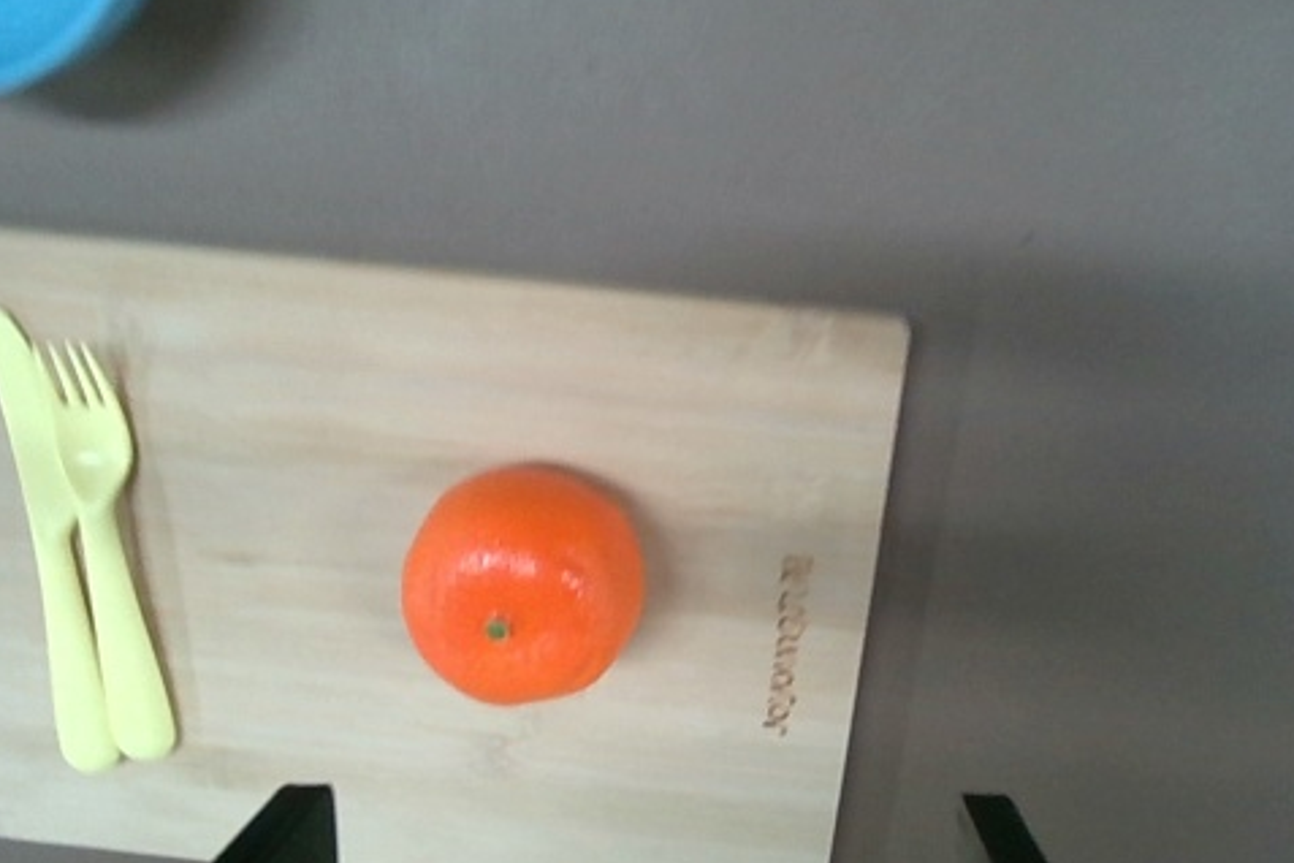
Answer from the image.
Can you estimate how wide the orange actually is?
Roughly 74 mm.
